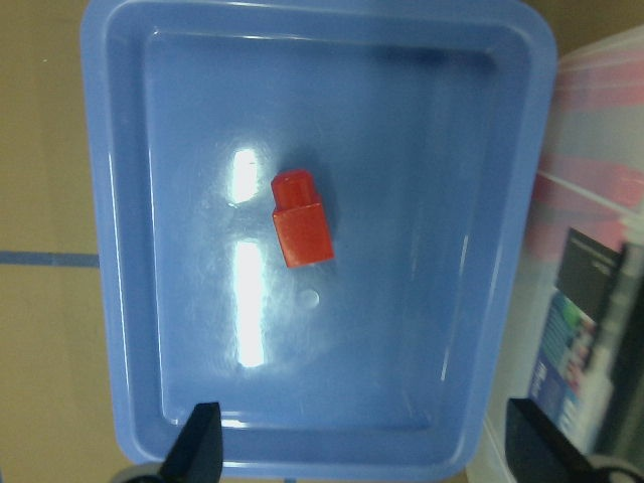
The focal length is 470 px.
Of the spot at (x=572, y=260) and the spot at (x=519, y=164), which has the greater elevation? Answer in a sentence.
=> Of the spot at (x=572, y=260) and the spot at (x=519, y=164), the spot at (x=572, y=260) is higher.
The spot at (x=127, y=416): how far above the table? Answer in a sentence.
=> Measured up from the table, the spot at (x=127, y=416) is at 1.0 in.
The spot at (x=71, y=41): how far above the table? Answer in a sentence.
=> Measured up from the table, the spot at (x=71, y=41) is at 0.0 in.
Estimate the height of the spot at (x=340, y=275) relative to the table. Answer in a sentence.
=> Relative to the table, the height of the spot at (x=340, y=275) is 0.0 in.
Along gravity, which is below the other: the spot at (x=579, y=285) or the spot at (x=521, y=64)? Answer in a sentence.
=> The one that's lower is the spot at (x=521, y=64).
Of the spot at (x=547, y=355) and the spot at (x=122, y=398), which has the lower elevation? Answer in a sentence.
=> The one that's lower is the spot at (x=122, y=398).
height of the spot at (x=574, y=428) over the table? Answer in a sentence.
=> The spot at (x=574, y=428) is 5.2 in above the table.
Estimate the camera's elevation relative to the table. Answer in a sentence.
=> The lens's height over the table is 11.9 in.
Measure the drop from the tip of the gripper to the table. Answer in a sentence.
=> The tool tip's height over the table is 6.6 in.
